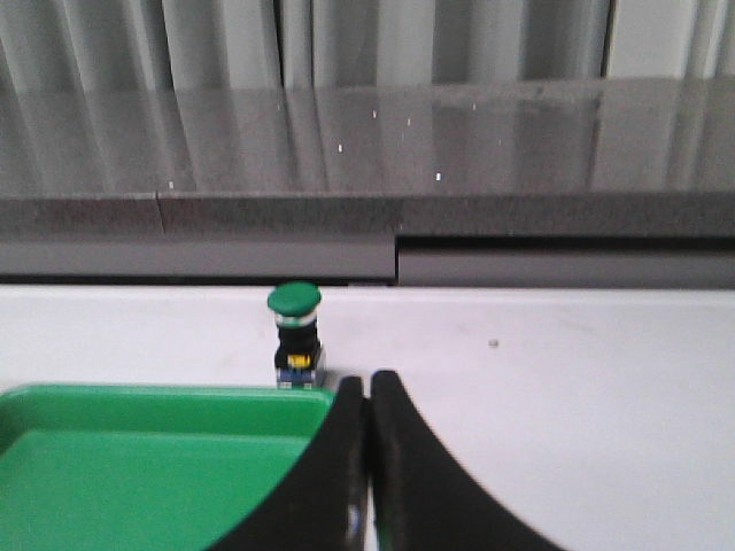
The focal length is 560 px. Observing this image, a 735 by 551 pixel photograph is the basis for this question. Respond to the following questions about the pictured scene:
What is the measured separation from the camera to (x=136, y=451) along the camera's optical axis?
37.2cm

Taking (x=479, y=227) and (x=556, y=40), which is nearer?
(x=479, y=227)

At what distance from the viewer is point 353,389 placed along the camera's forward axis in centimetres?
10.4

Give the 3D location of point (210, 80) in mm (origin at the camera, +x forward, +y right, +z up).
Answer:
(1035, -279, 330)

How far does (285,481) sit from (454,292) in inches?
18.98

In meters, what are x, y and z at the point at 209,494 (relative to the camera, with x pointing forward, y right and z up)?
(0.338, -0.091, -0.138)

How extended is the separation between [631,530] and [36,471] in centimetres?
35.4

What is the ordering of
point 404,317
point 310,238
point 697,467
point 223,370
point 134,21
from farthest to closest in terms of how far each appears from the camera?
1. point 134,21
2. point 310,238
3. point 404,317
4. point 223,370
5. point 697,467

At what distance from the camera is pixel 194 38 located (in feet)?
3.272

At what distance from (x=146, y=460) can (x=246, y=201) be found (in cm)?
24.7

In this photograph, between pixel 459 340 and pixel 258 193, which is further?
pixel 258 193

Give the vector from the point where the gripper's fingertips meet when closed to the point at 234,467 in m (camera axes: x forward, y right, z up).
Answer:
(0.240, -0.084, -0.097)

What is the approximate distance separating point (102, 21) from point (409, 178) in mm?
764

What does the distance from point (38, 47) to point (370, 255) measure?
865 millimetres

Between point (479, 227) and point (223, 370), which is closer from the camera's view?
point (223, 370)

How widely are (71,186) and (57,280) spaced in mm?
107

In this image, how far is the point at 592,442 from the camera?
0.365 m

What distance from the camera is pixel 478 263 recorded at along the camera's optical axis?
549 mm

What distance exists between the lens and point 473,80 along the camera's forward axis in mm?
1003

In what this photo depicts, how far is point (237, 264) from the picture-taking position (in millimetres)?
576

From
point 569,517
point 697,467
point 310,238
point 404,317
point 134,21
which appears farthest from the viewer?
point 134,21

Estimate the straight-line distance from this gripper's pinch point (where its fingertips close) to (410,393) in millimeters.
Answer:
309

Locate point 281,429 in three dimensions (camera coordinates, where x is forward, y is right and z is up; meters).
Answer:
(0.378, -0.055, -0.112)

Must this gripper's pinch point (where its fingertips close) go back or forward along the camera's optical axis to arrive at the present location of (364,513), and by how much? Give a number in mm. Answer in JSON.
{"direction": "back", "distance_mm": 45}

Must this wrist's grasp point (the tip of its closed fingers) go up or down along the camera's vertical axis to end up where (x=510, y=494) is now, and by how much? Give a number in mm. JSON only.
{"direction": "down", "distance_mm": 103}

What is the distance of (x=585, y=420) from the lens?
0.384m

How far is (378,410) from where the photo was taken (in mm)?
95
